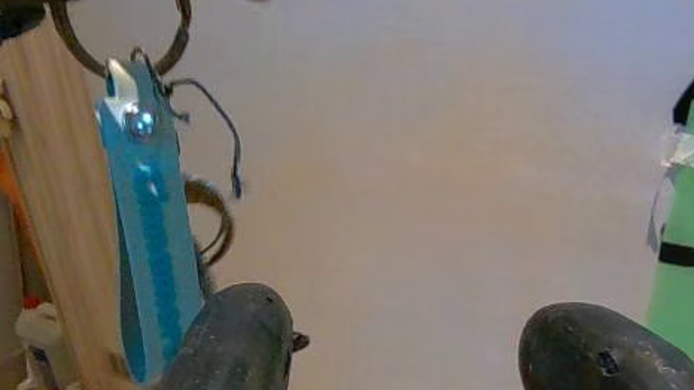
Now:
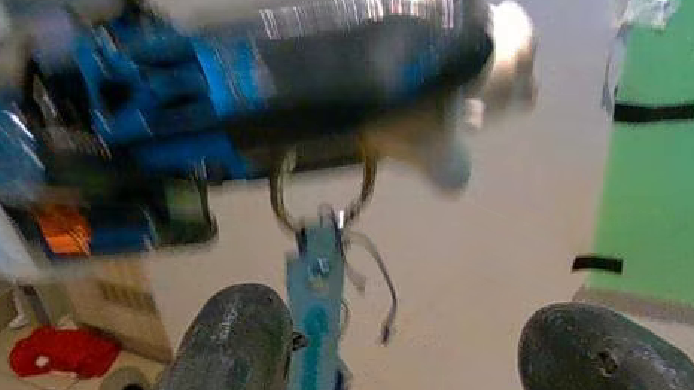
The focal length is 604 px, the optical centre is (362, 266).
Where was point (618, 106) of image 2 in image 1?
[665, 246]
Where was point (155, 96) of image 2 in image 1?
moved
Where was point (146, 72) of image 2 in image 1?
moved
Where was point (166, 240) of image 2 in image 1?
moved
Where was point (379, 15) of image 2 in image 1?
moved
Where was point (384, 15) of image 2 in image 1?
moved
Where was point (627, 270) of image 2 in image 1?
out of view
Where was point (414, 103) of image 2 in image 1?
moved
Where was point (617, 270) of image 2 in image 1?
out of view
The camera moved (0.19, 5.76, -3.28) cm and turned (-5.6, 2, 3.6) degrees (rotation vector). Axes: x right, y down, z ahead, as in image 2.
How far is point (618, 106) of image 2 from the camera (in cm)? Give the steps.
In image 1: (665, 246)
Lens distortion: small
Corrected for the turn = (665, 246) rotated by (5.6, -2, -3.6) degrees = (638, 169)
Disparity in y = 169 - 106 = 63 px
Pixels from centre = 169 - 266 = -97 px
Depth = (focal length · move down - pixels from centre · move ahead) / disparity = (604 · 5.76 - (-97) · (-3.28)) / 63 = (3479.04 - 318.16) / 63 = 3160.88 / 63 = 50.2 cm
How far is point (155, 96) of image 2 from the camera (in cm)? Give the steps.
In image 1: it moved, so can't triangulate
Depth by eye ≈ 11.9 cm
